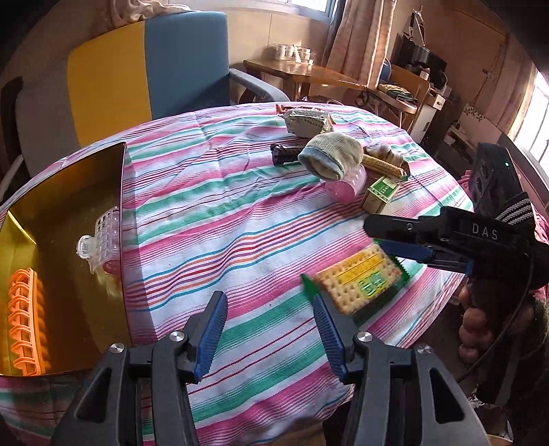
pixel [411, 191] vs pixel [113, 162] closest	Pixel [113, 162]
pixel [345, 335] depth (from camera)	7.7 centimetres
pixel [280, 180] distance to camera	27.5 centimetres
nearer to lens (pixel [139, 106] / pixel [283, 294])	Pixel [283, 294]
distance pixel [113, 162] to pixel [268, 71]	87.2 centimetres
